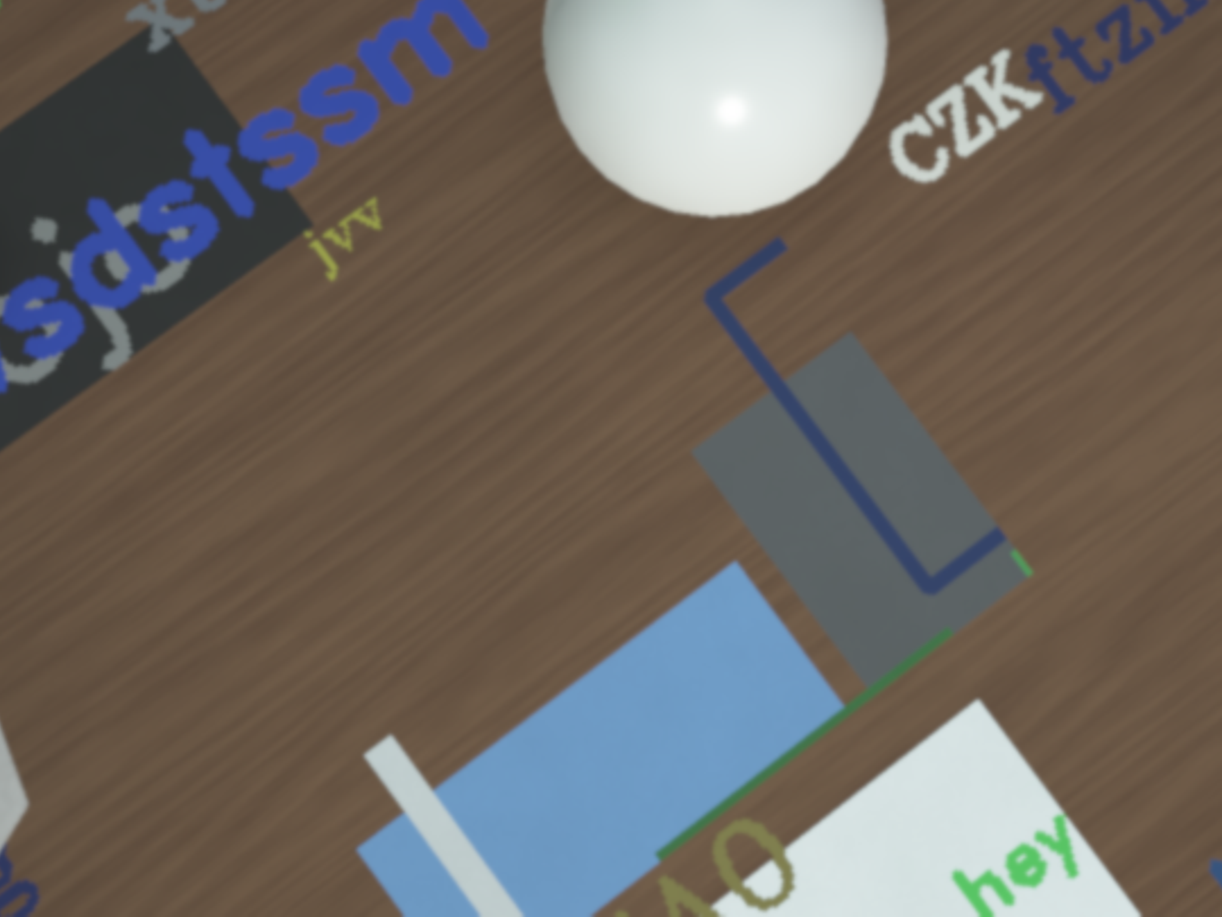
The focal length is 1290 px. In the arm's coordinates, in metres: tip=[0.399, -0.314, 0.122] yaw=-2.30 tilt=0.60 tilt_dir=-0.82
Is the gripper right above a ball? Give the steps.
Ball: pixel (713, 37)
Going straight down, the gripper lands at: (695, 594)
Offset right in the picture: about -0.001 m
Offset up in the picture: about 0.065 m
Picture right, in the arm's axes = (cos(yaw), sin(yaw)) = (cos(-2.30), sin(-2.30)) = (-0.666, -0.746)
Picture up, in the arm's axes = (-sin(yaw), cos(yaw)) = (0.746, -0.666)
Move = offset right * picture right + offset up * picture up = -0.001 * (-0.666, -0.746) + 0.065 * (0.746, -0.666) = (0.049, -0.043) m
New position = tip + move = (0.399, -0.314) + (0.049, -0.043) = (0.448, -0.357) m
Distance to move = sqrt(0.049^2 + (-0.043)^2) = 0.065 m
Lined up (within 0.02 m)? 0.065 >= 0.02, so no
